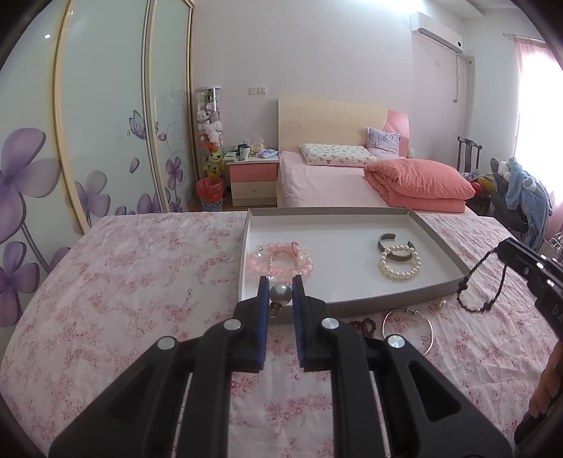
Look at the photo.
(1) am i right that the spot at pixel (320, 92) is further from camera than the spot at pixel (384, 202)
Solution: Yes.
(2) What is the distance between the camera and the spot at pixel (290, 226)?
Solution: Approx. 37.5 centimetres.
(3) Depth reading at the spot at pixel (307, 97)?
Solution: Approx. 181.0 centimetres.
(4) Give me the depth of the spot at pixel (189, 88).
Solution: Approx. 166.7 centimetres.
(5) Which is closer to where the photo was taken from, the spot at pixel (425, 324) or the spot at pixel (139, 142)?
Solution: The spot at pixel (425, 324).
